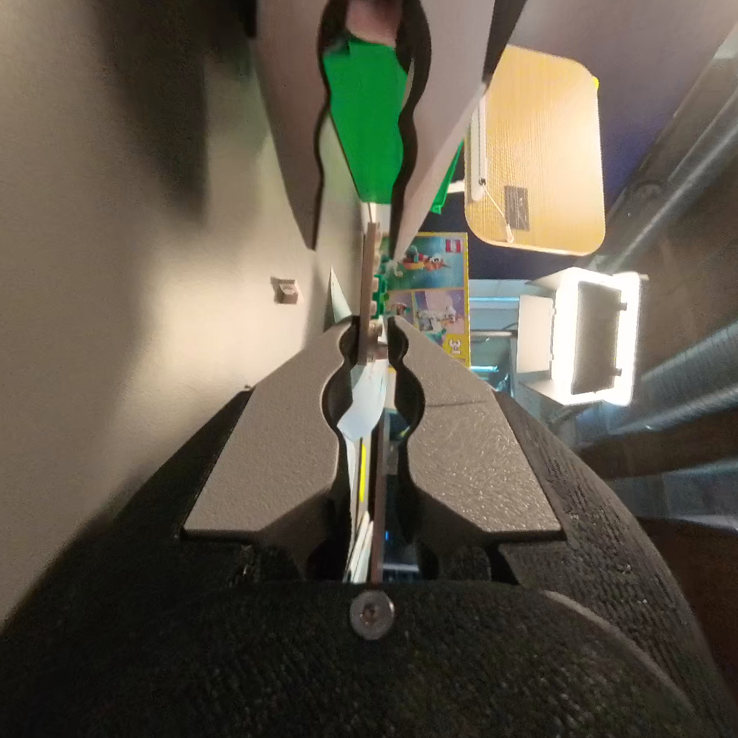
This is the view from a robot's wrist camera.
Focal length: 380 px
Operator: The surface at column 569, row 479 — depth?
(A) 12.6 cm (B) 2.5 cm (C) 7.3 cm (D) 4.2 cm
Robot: (C)
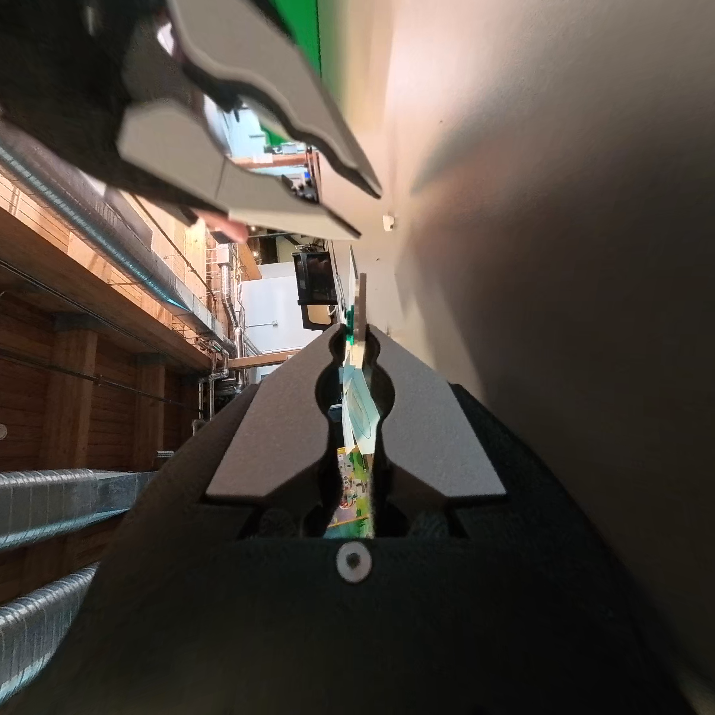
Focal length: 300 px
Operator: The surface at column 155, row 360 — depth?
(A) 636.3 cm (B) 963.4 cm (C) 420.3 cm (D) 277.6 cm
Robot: (C)
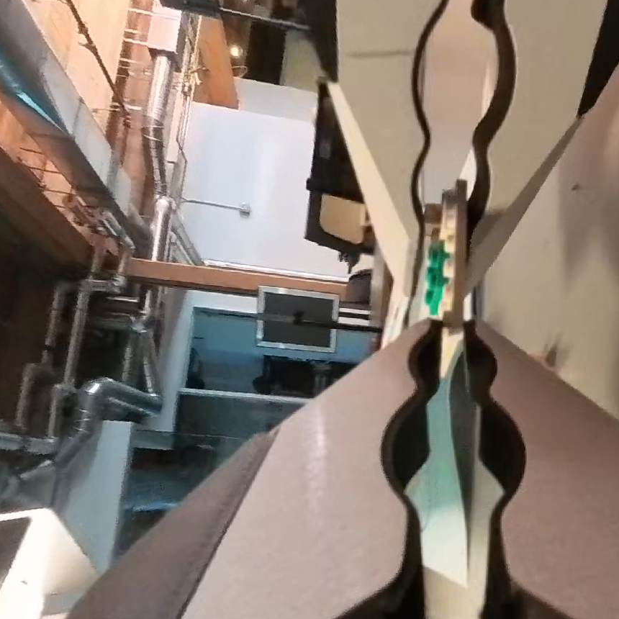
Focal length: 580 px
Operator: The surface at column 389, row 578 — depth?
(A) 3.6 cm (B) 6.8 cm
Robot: (B)
